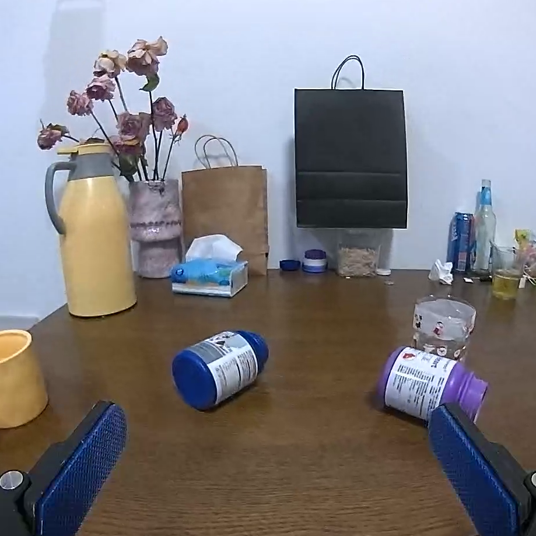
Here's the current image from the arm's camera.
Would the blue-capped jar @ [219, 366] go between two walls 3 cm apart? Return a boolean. False
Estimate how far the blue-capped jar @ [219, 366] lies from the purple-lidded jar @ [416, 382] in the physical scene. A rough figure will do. I'd say 18 cm.
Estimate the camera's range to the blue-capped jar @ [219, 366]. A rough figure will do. Somewhere near 33 cm.
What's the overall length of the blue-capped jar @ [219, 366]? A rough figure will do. It comes to about 10 cm.
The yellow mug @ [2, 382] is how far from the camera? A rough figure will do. 27 cm from the camera.
